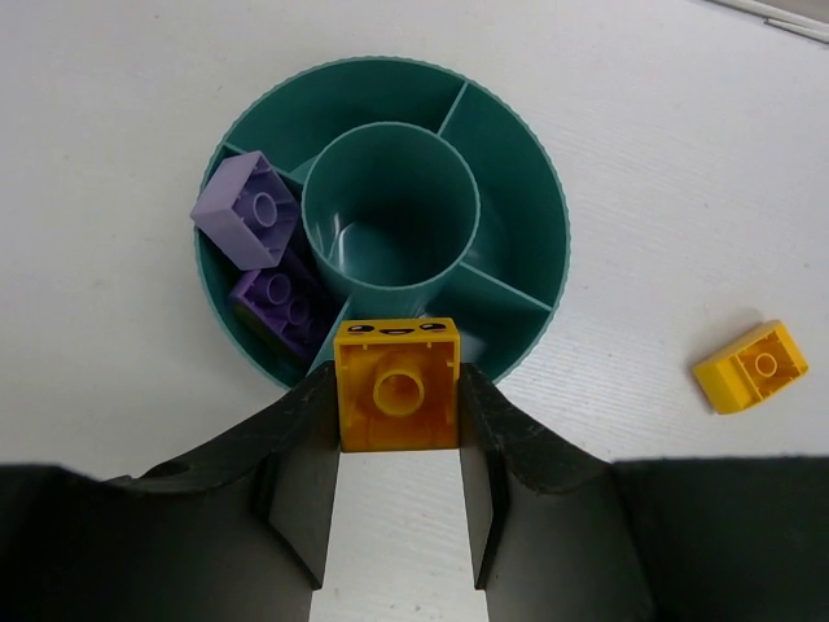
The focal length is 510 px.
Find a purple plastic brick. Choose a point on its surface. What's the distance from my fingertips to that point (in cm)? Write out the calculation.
Where the fingertips would meet: at (398, 373), depth ≈ 14.9 cm
Purple plastic brick: at (246, 210), depth ≈ 18.8 cm
Forward = object depth − fingertip depth = 18.8 − 14.9 = 3.9 cm
Right of the fingertips ≈ -5.8 cm
Down from the fingertips ≈ -5.6 cm
Distance = √(forward² + right² + down²) = √(3.9² + (-5.8)² + (-5.6)²) = 9.0 cm
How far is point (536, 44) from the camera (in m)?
0.33
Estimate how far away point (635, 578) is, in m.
0.04
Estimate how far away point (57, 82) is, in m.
0.29
